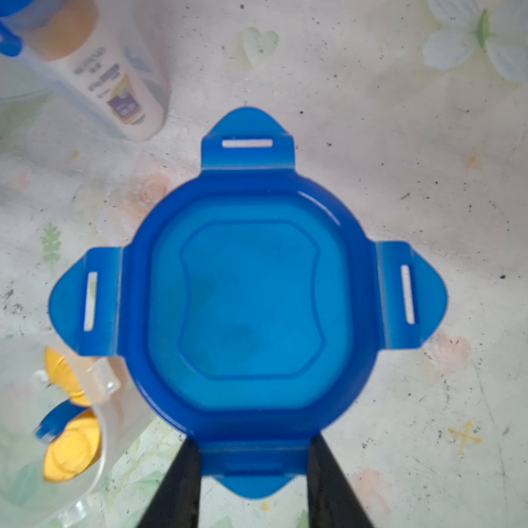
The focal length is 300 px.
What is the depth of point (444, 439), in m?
0.249
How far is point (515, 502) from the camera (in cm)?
24.2
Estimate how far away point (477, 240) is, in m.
0.248
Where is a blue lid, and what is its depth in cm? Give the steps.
Pixel: (252, 301)
Endpoints: (152, 406), (344, 206)
Size in pixels = √((344 − 152)² + (406 − 206)²) = 277 px
True size ≈ 8.5 cm
Distance from the camera = focal length × true size / size in pixels = 300 × 8.5 / 277 = 9.2 cm
